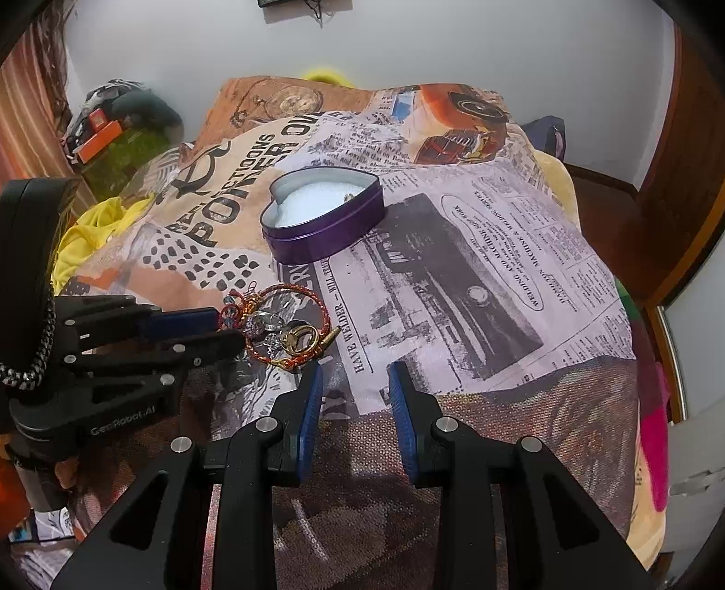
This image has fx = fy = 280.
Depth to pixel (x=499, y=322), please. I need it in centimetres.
The depth is 15.2 cm.
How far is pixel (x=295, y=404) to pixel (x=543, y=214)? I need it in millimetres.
It's about 266 mm.
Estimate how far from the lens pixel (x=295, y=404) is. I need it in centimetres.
Approximately 8.7 cm.
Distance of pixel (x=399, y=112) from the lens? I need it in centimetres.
The depth is 56.5 cm.
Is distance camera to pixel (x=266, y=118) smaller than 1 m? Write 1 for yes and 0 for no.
1
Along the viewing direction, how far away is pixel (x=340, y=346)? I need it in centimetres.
Looks like 15.7 cm.
